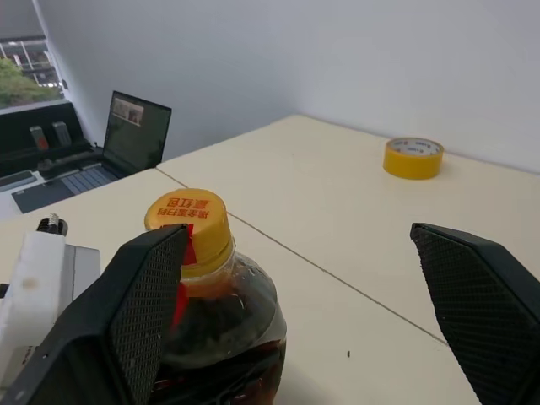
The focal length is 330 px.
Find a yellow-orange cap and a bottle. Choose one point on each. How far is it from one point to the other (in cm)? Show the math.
Yellow-orange cap: at (197, 207), depth ≈ 12.6 cm
Bottle: at (225, 343), depth ≈ 13.4 cm
Offset in the image plane ≈ 5.6 cm
Depth offset = 13.4 - 12.6 = 0.8 cm
Straight-line distance = sqrt(offset in the image plane^2 + depth offset^2) = sqrt(5.6^2 + 0.8^2) = 5.7 cm
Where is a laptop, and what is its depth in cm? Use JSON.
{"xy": [137, 126], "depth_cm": 82.8}
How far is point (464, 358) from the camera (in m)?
0.077
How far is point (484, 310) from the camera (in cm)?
7.0
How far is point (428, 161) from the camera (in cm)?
49.5
